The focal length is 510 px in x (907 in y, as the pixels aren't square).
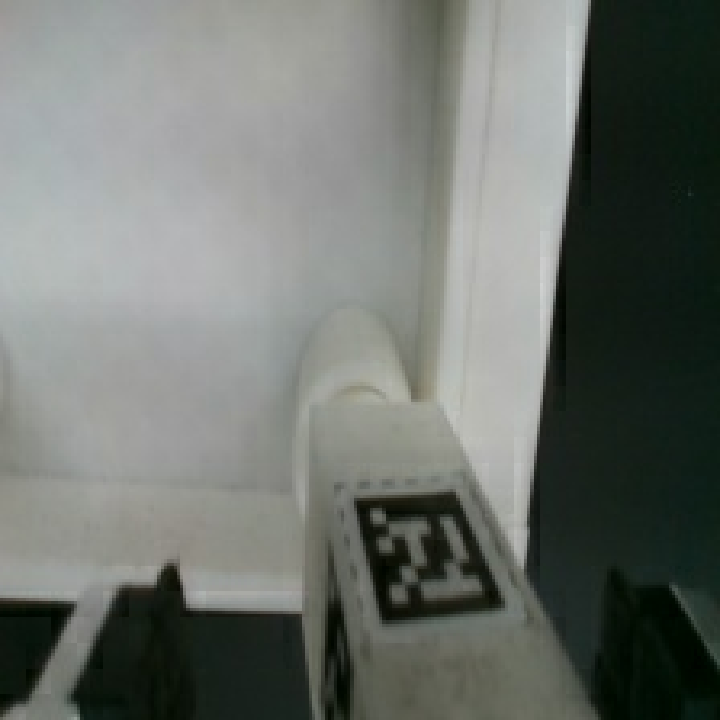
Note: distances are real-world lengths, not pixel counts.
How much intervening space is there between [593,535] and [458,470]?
0.093 metres

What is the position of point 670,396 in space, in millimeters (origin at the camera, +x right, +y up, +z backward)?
(97, -8, -162)

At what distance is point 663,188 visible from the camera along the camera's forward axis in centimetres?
14.8

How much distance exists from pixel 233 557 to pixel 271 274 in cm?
4.4

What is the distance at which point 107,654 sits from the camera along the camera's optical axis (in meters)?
0.071

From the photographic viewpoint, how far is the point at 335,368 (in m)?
0.125

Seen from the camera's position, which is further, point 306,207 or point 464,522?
point 306,207

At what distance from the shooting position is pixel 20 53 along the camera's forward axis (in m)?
0.127

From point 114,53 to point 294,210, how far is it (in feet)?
0.162

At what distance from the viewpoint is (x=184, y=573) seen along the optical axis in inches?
5.07

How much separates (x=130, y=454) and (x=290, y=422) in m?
0.047

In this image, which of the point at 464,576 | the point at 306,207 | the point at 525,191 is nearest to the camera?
the point at 464,576

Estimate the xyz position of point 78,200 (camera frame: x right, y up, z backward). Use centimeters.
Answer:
(-7.6, 2.3, -13.5)

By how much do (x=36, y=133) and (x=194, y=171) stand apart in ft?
0.130

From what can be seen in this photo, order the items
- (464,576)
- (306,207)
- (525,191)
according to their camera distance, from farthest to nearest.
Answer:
(306,207) → (525,191) → (464,576)

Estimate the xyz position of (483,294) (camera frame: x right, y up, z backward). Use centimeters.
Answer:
(2.8, 0.8, -12.1)

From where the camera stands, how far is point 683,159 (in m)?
0.147

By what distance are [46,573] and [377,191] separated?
0.100 m

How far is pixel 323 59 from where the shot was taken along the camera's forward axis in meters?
0.132

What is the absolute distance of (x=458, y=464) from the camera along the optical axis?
10.1cm

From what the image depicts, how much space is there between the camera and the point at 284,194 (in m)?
0.138

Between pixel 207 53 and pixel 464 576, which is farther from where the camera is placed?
pixel 207 53

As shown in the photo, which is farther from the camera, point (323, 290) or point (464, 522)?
point (323, 290)
